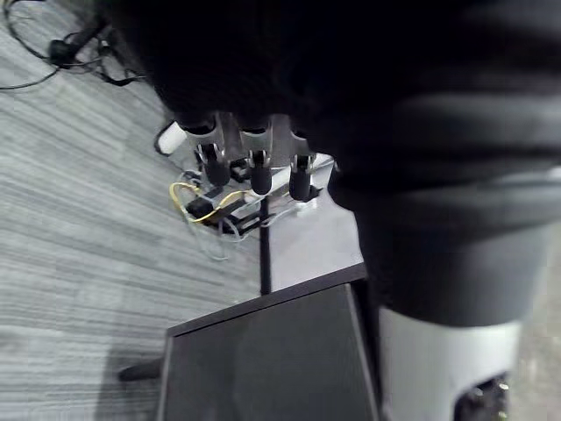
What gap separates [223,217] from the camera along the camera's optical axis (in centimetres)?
92.1

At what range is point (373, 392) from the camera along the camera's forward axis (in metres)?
0.207

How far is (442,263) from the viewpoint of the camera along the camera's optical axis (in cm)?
8.5

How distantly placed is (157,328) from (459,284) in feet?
2.415

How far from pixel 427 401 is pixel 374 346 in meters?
0.114

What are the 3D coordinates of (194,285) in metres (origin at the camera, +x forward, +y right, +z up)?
(0.788, -0.279, -0.195)

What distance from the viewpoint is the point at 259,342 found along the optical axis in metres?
0.298

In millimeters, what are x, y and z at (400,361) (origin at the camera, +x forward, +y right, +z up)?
(111, 47, -59)

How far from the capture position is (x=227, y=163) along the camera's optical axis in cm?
16.6

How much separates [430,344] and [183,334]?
382 mm

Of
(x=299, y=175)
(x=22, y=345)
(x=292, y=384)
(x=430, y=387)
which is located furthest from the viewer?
(x=22, y=345)

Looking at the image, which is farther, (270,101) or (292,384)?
(292,384)

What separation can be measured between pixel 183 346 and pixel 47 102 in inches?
28.51

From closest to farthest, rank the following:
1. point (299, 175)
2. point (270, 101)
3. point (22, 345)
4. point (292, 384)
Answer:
point (270, 101) < point (299, 175) < point (292, 384) < point (22, 345)

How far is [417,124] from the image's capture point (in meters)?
0.064

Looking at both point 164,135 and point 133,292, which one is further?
point 164,135

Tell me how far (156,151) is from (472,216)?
0.952m

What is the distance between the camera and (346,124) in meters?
0.067

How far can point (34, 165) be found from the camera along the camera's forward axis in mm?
594

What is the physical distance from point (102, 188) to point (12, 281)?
0.283 meters

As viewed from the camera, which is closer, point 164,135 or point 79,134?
point 79,134

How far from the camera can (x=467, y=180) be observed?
7.1 cm

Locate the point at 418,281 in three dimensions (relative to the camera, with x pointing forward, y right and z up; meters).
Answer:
(0.093, 0.046, -0.021)
